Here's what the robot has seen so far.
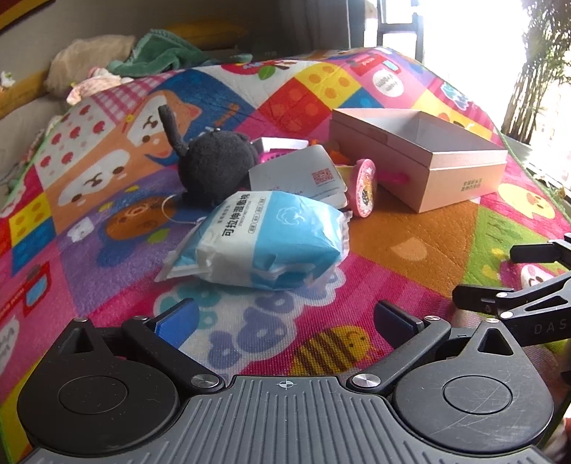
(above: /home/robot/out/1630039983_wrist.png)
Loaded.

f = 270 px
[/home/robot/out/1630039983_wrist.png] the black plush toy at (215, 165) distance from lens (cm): 26
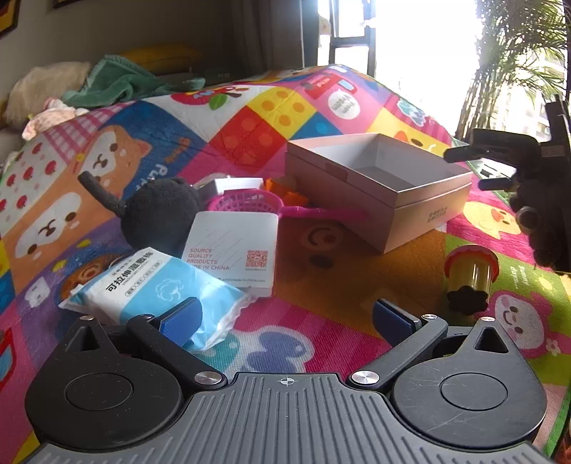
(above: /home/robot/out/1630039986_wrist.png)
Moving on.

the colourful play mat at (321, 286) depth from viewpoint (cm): 23
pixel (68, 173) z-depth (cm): 35
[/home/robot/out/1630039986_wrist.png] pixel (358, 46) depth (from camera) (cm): 237
